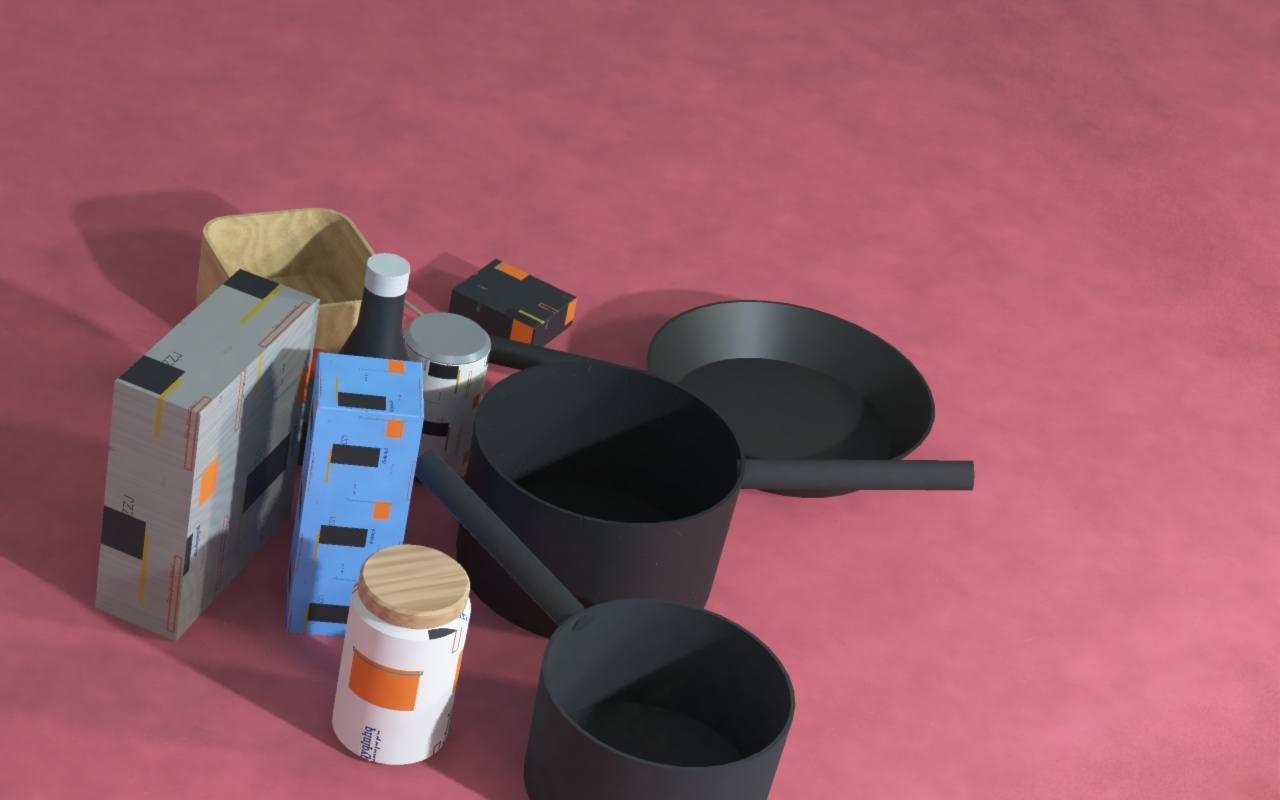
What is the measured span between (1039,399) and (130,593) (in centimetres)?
84.8

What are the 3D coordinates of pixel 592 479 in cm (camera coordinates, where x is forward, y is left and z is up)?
(207.9, 3.7, -6.2)

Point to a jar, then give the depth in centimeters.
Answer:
[401,654], 172.8 centimeters

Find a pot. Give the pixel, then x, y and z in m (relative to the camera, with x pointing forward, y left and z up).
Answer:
(636, 685), at (1.871, 0.002, -0.200)

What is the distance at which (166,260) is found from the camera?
2240 mm

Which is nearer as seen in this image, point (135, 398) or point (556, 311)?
point (135, 398)

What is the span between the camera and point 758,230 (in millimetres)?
2459

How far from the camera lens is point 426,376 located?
6.527ft

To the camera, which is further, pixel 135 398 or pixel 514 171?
pixel 514 171

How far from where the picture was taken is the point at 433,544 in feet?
6.54

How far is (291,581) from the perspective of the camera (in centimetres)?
187.1

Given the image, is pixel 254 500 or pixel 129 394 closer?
pixel 129 394

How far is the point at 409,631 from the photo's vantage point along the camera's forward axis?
67.79 inches

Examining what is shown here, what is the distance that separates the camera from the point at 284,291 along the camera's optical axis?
1.88 m

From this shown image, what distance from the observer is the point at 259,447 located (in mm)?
1870

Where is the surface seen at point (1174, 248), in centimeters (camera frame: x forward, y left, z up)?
(257.6, -51.5, 14.6)

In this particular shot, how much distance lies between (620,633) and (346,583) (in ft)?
0.64

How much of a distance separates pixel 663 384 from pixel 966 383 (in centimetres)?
39.1

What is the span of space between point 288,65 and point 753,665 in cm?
97.5
